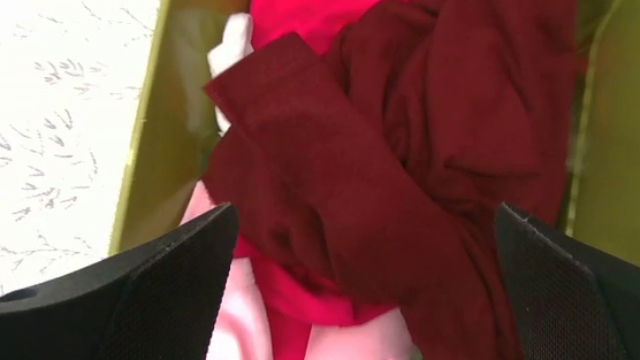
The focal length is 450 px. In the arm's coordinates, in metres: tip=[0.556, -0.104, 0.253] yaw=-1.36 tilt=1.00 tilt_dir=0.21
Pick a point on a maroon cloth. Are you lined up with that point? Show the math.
Maroon cloth: at (366, 162)
Spot straight below the gripper: (365, 213)
Gap right in the image ~ 0.000 m
Gap up in the image ~ 0.025 m
Image right, in the arm's axes = (cos(yaw), sin(yaw)) = (cos(-1.36), sin(-1.36)) = (0.209, -0.978)
Image up, in the arm's axes = (-sin(yaw), cos(yaw)) = (0.978, 0.209)
Move = gap right * image right + gap up * image up = 0.000 * (0.209, -0.978) + 0.025 * (0.978, 0.209) = (0.024, 0.005) m
New position = tip + move = (0.556, -0.104) + (0.024, 0.005) = (0.580, -0.099) m
Distance to move = sqrt(0.024**2 + 0.005**2) = 0.025 m
Lined up (within 0.02 m)? 0.025 >= 0.02, so no
